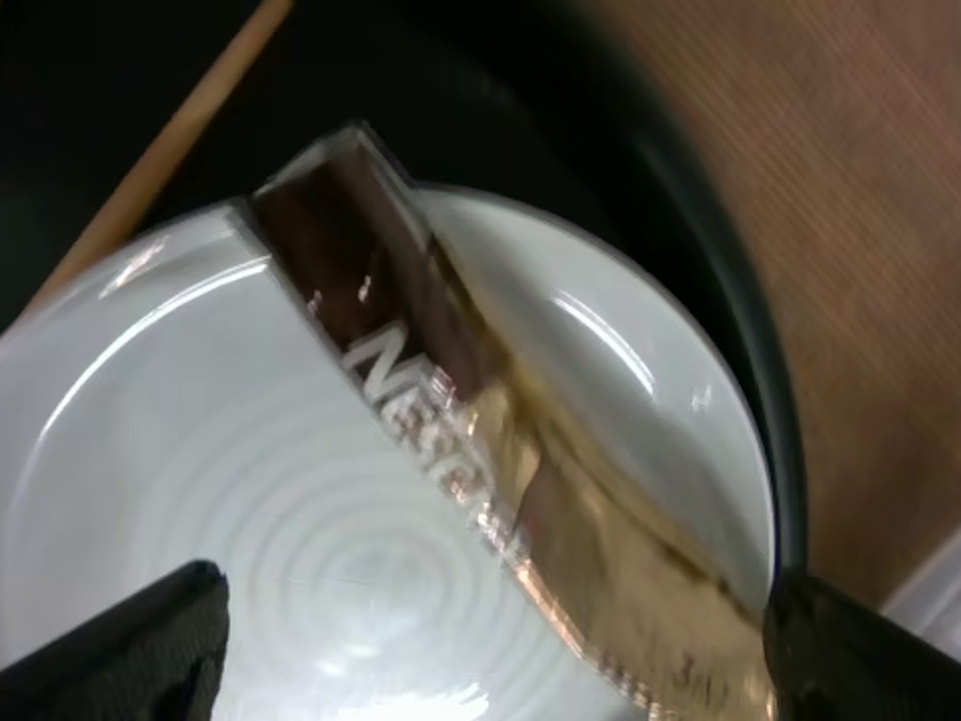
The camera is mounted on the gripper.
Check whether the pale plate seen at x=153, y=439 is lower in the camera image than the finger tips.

No.

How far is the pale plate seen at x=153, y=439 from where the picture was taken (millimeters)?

Around 137 millimeters.

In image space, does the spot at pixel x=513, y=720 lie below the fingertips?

Yes.

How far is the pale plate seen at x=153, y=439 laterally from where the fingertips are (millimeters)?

Left by 72 millimeters.

